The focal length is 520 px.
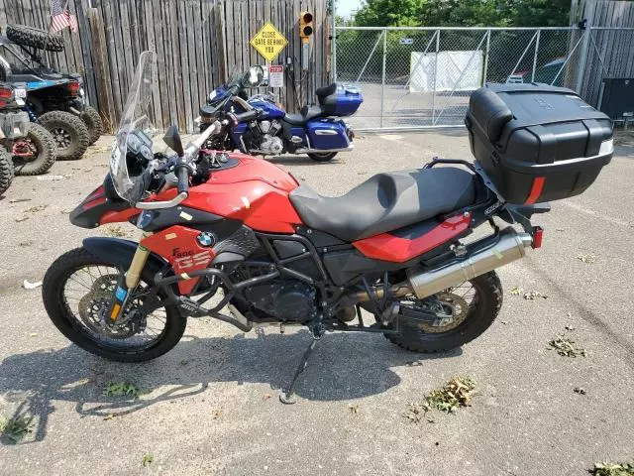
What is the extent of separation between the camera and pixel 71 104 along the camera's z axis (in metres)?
8.88

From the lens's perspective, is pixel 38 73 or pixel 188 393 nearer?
pixel 188 393

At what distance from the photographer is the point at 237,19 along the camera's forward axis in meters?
10.7

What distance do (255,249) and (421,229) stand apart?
88 cm

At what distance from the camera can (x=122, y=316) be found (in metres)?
2.96

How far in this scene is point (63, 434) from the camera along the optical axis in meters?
2.66

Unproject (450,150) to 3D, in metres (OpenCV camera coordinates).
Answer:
(2.46, -1.62, 9.56)

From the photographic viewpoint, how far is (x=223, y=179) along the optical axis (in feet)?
8.75

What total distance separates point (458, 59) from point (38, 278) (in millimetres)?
11318

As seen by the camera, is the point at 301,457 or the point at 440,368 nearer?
the point at 301,457

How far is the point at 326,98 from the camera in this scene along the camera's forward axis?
26.4 feet

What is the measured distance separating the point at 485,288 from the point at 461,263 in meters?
0.43

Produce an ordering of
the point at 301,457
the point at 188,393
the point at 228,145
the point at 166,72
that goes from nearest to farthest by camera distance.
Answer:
the point at 301,457 → the point at 188,393 → the point at 228,145 → the point at 166,72

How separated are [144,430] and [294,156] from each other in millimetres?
7052

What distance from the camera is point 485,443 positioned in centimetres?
260

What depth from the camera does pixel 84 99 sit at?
9312 mm

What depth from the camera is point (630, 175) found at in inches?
307

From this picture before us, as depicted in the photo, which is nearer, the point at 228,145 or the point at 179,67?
the point at 228,145

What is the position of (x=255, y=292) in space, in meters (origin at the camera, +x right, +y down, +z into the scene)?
(-0.34, 0.30, 2.83)

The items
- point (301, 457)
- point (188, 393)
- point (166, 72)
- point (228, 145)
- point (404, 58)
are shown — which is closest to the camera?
point (301, 457)

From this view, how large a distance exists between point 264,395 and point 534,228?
5.80ft

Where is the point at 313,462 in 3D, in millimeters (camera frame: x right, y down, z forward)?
(-17, 1083, 2496)

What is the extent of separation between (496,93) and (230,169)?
146 centimetres
